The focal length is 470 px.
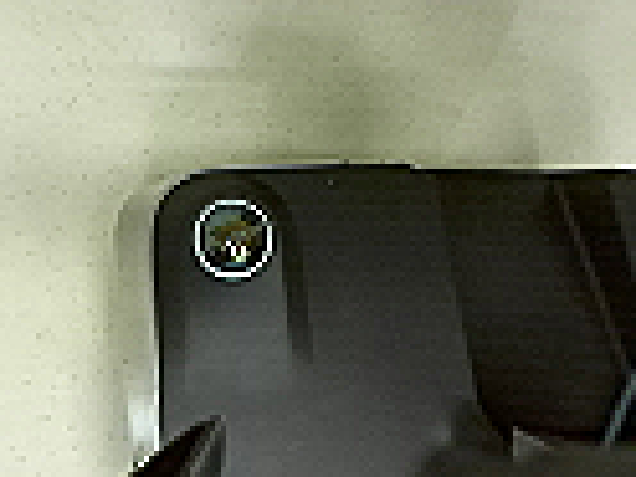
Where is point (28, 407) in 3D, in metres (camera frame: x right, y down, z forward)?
(-0.321, 0.188, 0.496)

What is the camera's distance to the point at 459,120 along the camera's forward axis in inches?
30.16

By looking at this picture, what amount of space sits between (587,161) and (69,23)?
852 millimetres

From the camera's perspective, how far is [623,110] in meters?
0.910

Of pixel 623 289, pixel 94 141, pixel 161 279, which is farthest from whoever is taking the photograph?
pixel 94 141

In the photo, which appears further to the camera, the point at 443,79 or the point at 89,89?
the point at 443,79

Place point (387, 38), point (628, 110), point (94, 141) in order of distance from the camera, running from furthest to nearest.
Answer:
point (628, 110) > point (387, 38) > point (94, 141)

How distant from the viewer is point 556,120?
2.768 feet

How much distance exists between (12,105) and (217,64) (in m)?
0.256

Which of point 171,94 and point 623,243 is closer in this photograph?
point 623,243

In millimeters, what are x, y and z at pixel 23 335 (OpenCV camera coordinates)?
(-331, 110, 504)

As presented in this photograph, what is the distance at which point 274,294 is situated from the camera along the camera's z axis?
314mm

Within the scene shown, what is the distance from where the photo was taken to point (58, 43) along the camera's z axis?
1.825 ft

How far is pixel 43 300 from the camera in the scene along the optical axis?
1.691ft

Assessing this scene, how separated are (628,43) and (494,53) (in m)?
0.329

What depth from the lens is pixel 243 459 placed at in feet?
0.951

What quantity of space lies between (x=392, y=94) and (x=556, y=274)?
0.391 m

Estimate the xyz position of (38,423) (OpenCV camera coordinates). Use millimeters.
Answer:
(-310, 205, 498)

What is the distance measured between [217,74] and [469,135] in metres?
0.410

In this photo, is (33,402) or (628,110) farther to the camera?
(628,110)

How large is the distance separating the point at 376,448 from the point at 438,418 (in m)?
0.050

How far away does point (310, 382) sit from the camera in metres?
0.312

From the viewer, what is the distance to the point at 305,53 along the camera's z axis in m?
0.678
